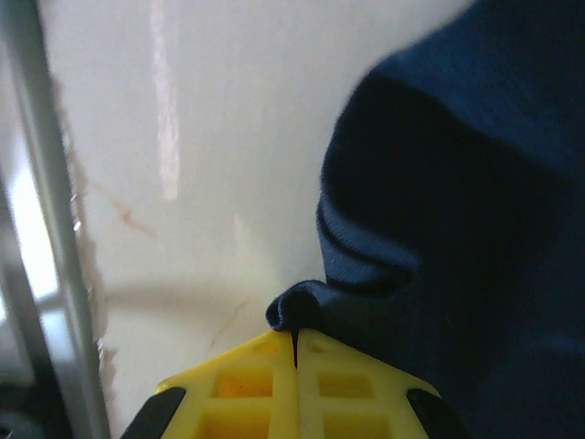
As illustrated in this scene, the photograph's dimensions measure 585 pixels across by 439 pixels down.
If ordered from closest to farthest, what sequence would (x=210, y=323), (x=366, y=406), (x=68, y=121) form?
(x=366, y=406) < (x=68, y=121) < (x=210, y=323)

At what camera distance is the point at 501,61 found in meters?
0.070

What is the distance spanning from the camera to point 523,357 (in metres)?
0.092

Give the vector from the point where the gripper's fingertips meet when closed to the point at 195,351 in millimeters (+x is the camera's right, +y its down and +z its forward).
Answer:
(-31, 8, 19)

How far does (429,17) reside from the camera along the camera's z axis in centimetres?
7.1

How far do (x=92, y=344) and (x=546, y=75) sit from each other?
0.139 meters

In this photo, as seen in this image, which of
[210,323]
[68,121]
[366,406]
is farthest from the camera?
[210,323]

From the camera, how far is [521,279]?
0.085m

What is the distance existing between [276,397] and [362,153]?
0.052 m

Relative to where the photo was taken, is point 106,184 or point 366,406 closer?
point 366,406

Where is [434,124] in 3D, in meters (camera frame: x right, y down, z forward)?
(0.031, -0.020, 0.077)

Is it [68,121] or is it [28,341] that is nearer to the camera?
[68,121]

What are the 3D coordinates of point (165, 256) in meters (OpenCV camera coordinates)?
(-0.034, 0.010, 0.097)

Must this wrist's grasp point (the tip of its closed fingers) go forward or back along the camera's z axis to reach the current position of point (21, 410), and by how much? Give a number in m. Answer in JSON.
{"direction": "forward", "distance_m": 0.029}

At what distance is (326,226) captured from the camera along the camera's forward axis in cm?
8.5

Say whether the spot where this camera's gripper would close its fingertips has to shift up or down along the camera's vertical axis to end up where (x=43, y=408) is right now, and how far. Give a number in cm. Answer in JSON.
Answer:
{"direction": "down", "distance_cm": 3.2}

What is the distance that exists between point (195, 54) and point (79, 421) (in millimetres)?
135

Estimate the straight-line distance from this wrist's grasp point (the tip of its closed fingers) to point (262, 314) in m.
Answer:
0.016

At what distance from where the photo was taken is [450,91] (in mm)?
73

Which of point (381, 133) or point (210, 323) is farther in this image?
point (210, 323)

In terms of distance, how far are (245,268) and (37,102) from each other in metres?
0.063

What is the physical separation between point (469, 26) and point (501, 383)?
0.295 ft

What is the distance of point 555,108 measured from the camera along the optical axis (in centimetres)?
7.1

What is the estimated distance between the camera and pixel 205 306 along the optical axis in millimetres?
104

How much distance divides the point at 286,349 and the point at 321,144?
0.047m

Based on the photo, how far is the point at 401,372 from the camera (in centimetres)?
6.9

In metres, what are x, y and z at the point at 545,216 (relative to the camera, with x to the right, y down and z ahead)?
(0.057, -0.001, 0.080)
